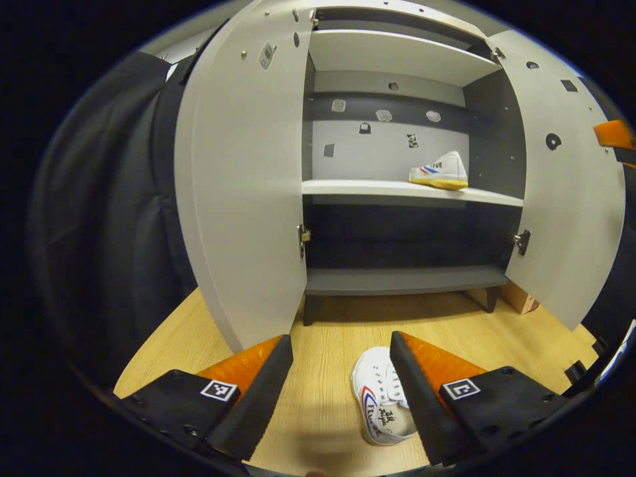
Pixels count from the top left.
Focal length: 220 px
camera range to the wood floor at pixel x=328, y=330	0.410 meters.
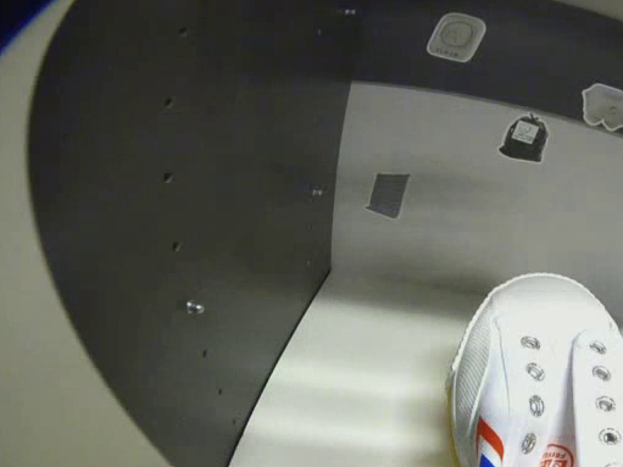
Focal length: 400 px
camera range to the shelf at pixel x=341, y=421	0.223 meters.
